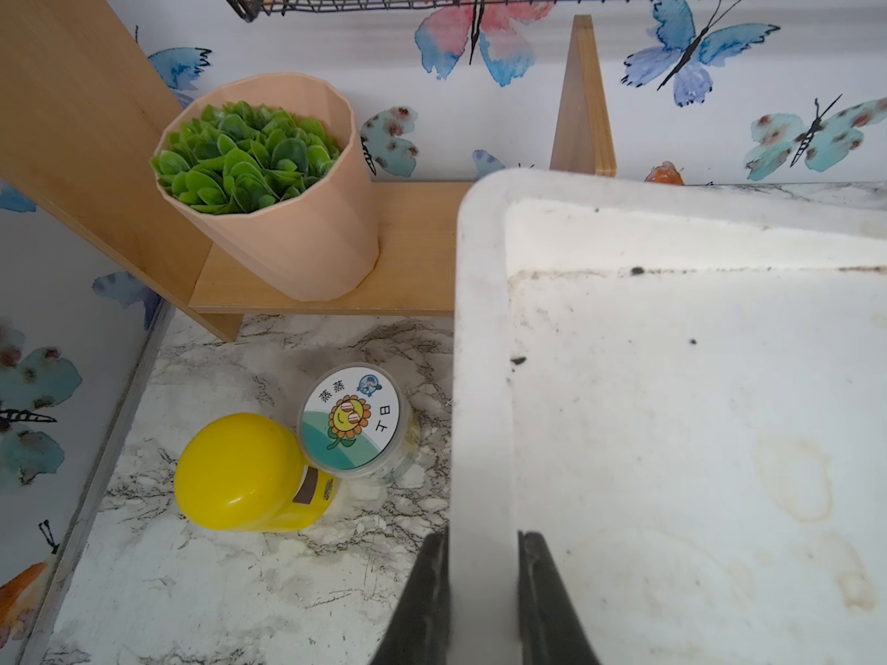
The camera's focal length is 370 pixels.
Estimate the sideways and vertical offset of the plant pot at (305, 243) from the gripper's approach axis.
The in-plane displacement from the gripper axis to the plant pot at (305, 243) amounts to 4.7 inches left and 1.0 inches up.
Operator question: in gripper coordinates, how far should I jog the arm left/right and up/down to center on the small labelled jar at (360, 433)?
In the end effector's frame, pointing the fingers straight at the small labelled jar at (360, 433) calls for a shift of 3.4 inches left and 3.9 inches down.
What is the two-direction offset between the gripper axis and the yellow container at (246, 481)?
To line the gripper up with the yellow container at (246, 481) in its own frame, it should move 5.9 inches left and 3.9 inches down.
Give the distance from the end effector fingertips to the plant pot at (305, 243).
The gap between the jaw tips and the plant pot is about 9.0 inches.
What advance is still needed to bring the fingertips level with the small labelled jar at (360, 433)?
The remaining forward travel before the fingers are even with the small labelled jar at (360, 433) is 6.2 inches.
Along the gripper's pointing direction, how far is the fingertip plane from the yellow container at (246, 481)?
In the gripper's forward direction, the gap from the tips to the yellow container at (246, 481) measures 4.5 inches.
